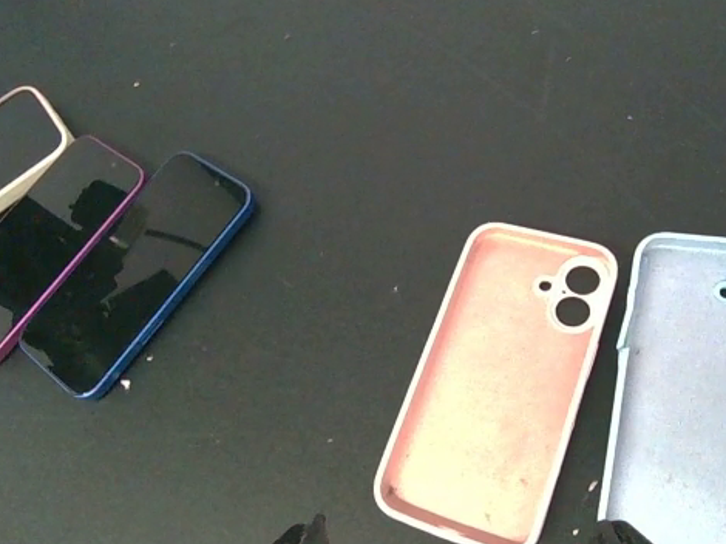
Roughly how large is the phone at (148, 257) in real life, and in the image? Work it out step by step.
Actual span ≈ 14.7 cm
Edge pixels: (52, 376), (220, 168)
Apparent span = √((220 − 52)² + (376 − 168)²) = 267 px
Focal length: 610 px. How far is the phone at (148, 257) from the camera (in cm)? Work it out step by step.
Depth = focal length × actual span / apparent span = 610 × 14.7 / 267 = 33.6 cm
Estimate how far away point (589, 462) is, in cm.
26.5
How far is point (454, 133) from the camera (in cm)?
34.0
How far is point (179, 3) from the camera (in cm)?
42.4
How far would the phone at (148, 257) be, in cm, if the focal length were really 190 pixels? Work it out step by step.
Depth = focal length × actual span / apparent span = 190 × 14.7 / 267 = 10.5 cm
